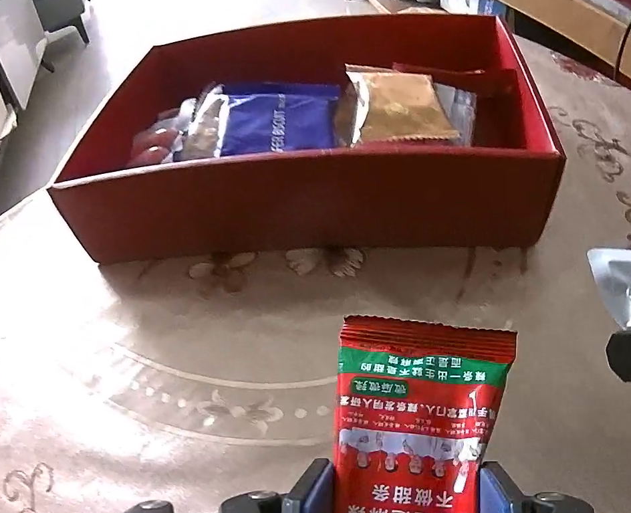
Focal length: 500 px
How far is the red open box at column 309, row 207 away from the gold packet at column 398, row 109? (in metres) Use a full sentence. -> The distance separating the red open box at column 309, row 207 and the gold packet at column 398, row 109 is roughly 0.066 metres.
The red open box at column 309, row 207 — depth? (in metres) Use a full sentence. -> The red open box at column 309, row 207 has a depth from the camera of 0.250 metres.
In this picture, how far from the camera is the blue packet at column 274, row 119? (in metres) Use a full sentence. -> The blue packet at column 274, row 119 has a depth from the camera of 0.283 metres.
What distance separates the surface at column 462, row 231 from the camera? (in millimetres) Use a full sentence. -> The surface at column 462, row 231 is at a depth of 252 millimetres.
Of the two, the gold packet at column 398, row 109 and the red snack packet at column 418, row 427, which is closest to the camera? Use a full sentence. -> In this photo, of the gold packet at column 398, row 109 and the red snack packet at column 418, row 427, the one closer to the camera is the red snack packet.
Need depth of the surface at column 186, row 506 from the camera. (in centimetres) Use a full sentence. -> The distance between the lens and the surface at column 186, row 506 is 19.2 centimetres.
